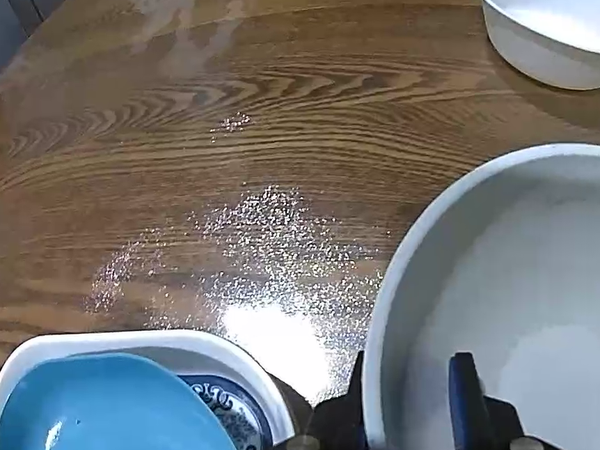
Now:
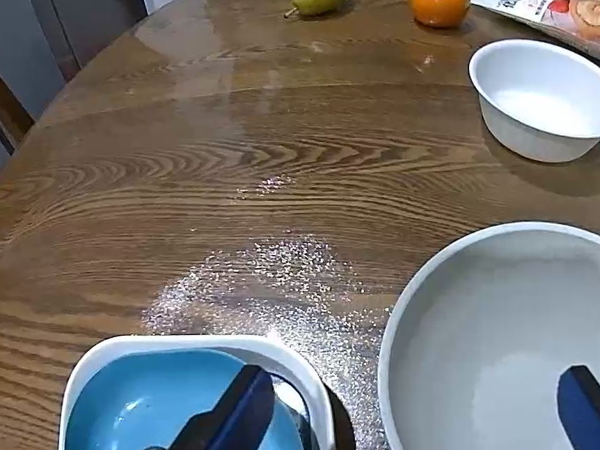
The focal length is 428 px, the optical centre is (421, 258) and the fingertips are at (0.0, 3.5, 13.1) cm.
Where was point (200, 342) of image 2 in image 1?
[125, 341]
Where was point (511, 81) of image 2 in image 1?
out of view
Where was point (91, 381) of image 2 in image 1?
[13, 393]
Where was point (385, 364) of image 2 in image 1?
[376, 353]
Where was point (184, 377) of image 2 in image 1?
[109, 386]
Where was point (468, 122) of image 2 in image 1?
[470, 44]
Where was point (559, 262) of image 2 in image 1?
[594, 199]
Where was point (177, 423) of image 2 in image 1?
[111, 443]
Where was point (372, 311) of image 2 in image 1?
[352, 284]
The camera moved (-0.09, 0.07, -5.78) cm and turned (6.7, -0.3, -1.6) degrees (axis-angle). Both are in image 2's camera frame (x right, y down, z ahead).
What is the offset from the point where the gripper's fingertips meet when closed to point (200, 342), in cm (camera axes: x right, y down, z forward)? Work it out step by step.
In image 1: (125, 341)
Lens distortion: too large to triangulate
Depth by eye ~ 17.3 cm
Right of the camera ~ -10.1 cm
Down from the camera ~ 3.8 cm
From the fingertips = (right, down, depth) - fingertips = (-10.1, 3.8, 17.3) - (0.0, 3.5, 13.1) = (-10.1, 0.3, 4.2) cm
If I closed now, would that point be between the fingertips? no
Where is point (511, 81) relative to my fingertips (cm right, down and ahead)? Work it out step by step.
In image 1: out of view, so can't triangulate
Depth by eye ~ 30.8 cm
Right of the camera ~ 7.0 cm
Down from the camera ~ -13.8 cm
From the fingertips = (right, down, depth) - fingertips = (7.0, -13.8, 30.8) - (0.0, 3.5, 13.1) = (7.0, -17.3, 17.7) cm
If I closed now, would that point be between the fingertips? no
